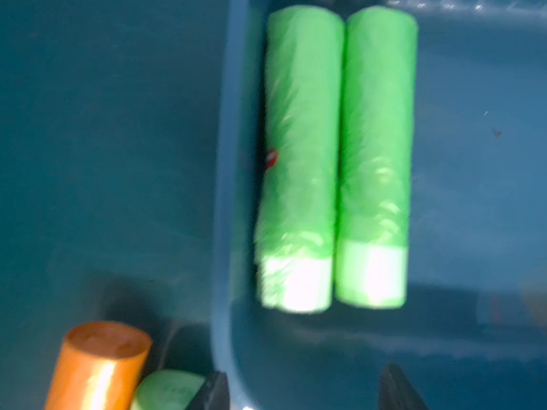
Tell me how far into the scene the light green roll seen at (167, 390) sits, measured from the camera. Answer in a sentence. The scene depth at the light green roll seen at (167, 390) is 0.183 meters.
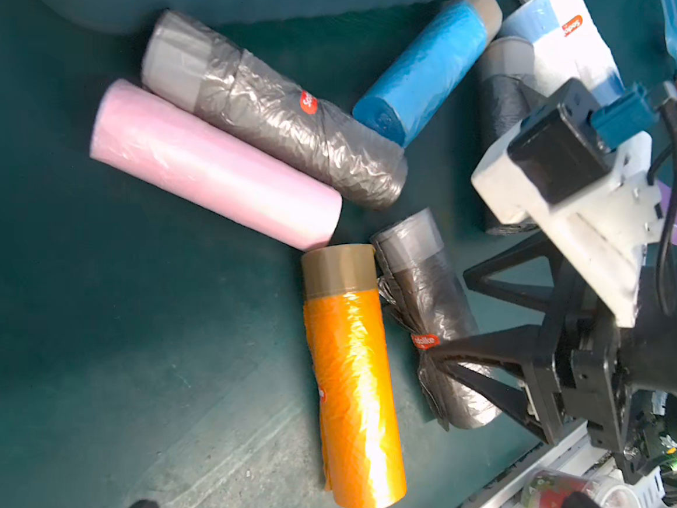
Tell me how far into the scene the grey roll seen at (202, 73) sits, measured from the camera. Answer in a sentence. The scene depth at the grey roll seen at (202, 73) is 0.197 meters.
